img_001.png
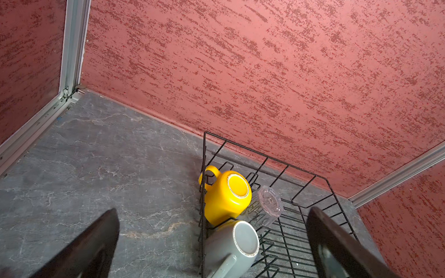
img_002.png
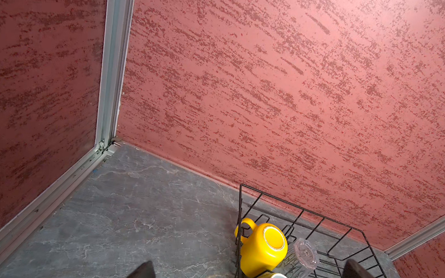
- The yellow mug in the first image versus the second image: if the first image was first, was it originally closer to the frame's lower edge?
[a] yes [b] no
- [b] no
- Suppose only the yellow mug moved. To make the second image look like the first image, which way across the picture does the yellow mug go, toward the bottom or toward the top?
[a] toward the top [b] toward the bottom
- [a] toward the top
